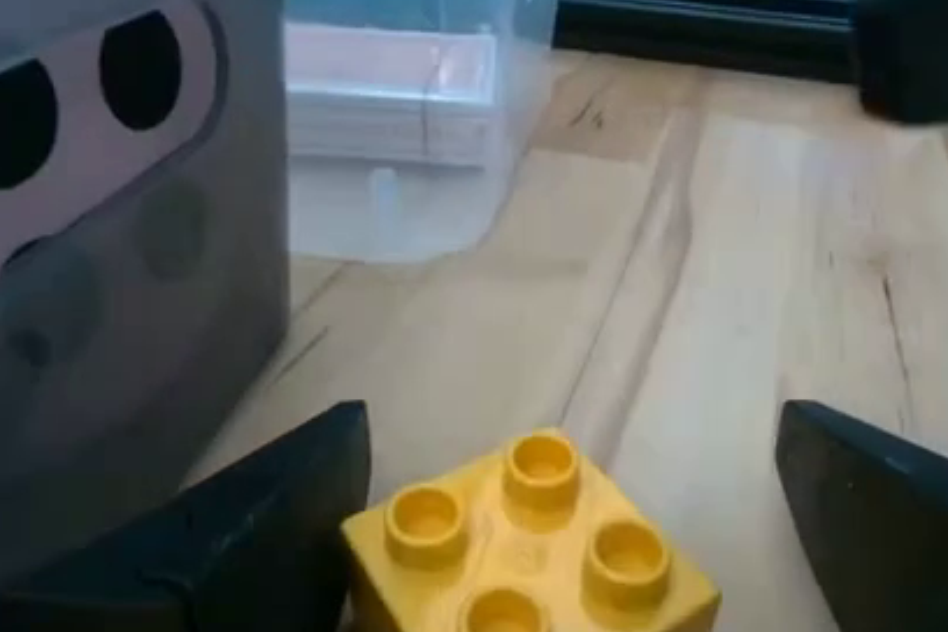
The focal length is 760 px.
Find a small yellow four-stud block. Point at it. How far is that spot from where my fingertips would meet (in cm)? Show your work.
Where the fingertips would meet: pixel (588, 436), depth: about 11.0 cm
Small yellow four-stud block: pixel (535, 563), depth: about 8.2 cm
Forward = object depth - fingertip depth = 8.2 - 11.0 = -2.8 cm
Right of the fingertips: about -0.8 cm
Down from the fingertips: about 0.9 cm
Total distance = sqrt(forward^2 + right^2 + down^2) = sqrt((-2.8)^2 + (-0.8)^2 + 0.9^2) = 3.0 cm
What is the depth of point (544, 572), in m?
0.081
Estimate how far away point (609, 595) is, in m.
0.077
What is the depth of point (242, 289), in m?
0.132
